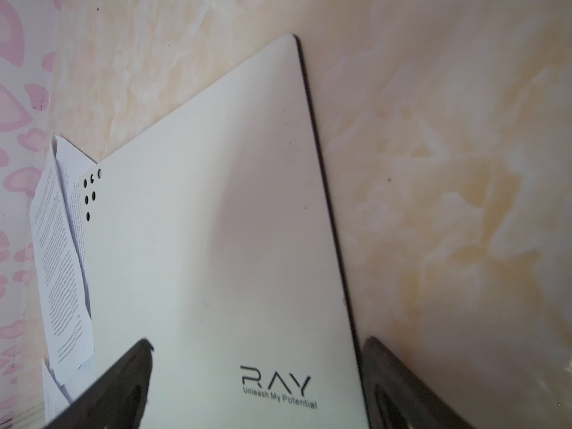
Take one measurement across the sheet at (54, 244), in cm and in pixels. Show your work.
True size: about 29.3 cm
Opposite edges: (43, 171), (75, 373)
Apparent size = sqrt((75 - 43)^2 + (373 - 171)^2) = 205 px
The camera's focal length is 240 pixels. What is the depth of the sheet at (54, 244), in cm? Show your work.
Depth = focal length * true size / apparent size = 240 * 29.3 / 205 = 34.3 cm
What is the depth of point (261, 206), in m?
0.12
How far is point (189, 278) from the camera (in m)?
0.16
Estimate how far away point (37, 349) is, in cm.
46.0
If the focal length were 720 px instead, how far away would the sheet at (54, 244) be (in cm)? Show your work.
Depth = focal length * true size / apparent size = 720 * 29.3 / 205 = 102.9 cm
